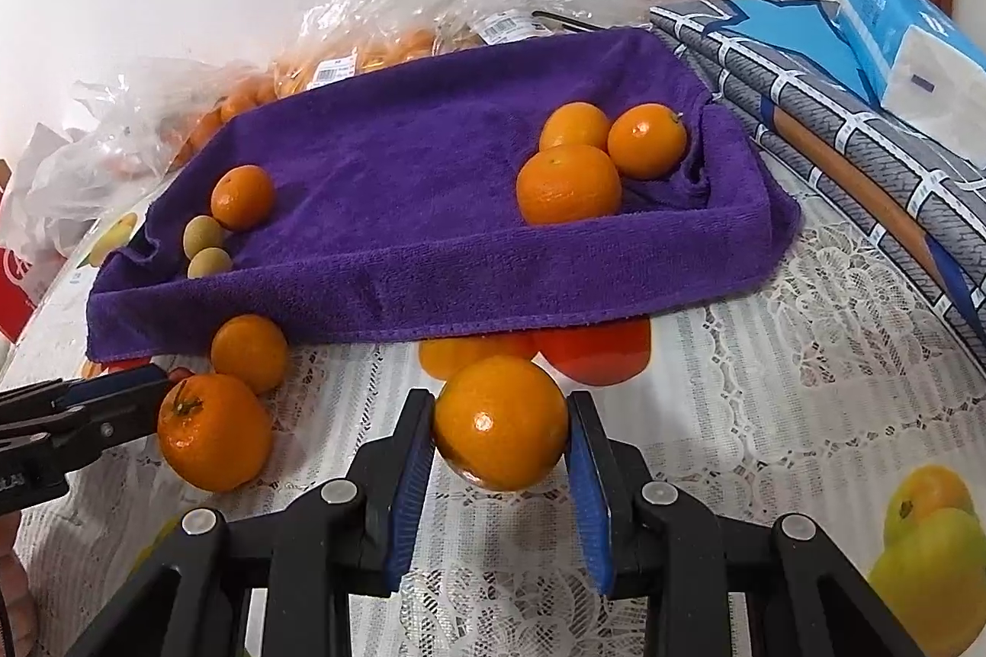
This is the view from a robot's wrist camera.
1. If a person carried the purple towel at x=414, y=193 to the orange at x=499, y=423, would they be moving it farther from the camera or closer to the camera?
(A) closer
(B) farther
A
2. Is the 1 centimetre finger gap too small to fit the orange at x=499, y=423?
(A) No
(B) Yes
B
3. Up or down in the image: which way must the orange at x=499, y=423 move to reach the purple towel at x=414, y=193?
(A) down
(B) up
B
